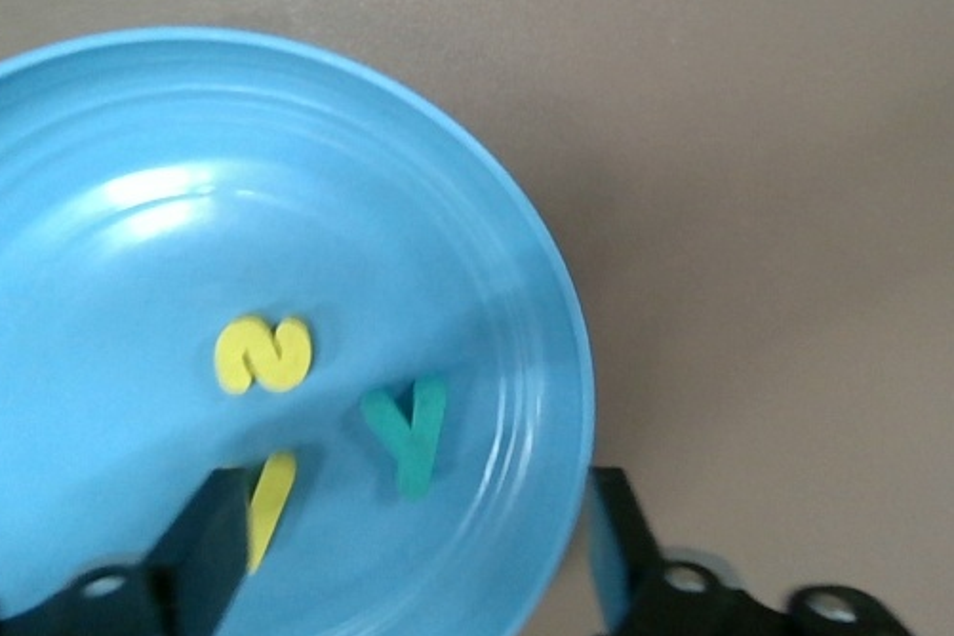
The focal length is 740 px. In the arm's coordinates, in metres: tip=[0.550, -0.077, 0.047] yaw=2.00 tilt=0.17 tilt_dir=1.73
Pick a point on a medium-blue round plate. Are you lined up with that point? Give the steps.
Medium-blue round plate: pixel (23, 231)
Going straight down, the gripper lands at: (404, 425)
Error right in the picture ≈ -0.095 m
Error up in the picture ≈ 0.058 m
Picture right, in the arm's axes = (cos(yaw), sin(yaw)) = (cos(2.00), sin(2.00)) = (-0.416, 0.909)
Picture up, in the arm's axes = (-sin(yaw), cos(yaw)) = (-0.909, -0.416)
Move = error right · picture right + error up · picture up = -0.095 · (-0.416, 0.909) + 0.058 · (-0.909, -0.416) = (-0.013, -0.110) m
Target = tip + move = (0.550, -0.077) + (-0.013, -0.110) = (0.537, -0.187) m
Length of the move = √((-0.013)² + (-0.110)²) = 0.111 m
Lined up (within 0.02 m)? 0.111 ≥ 0.02, so no
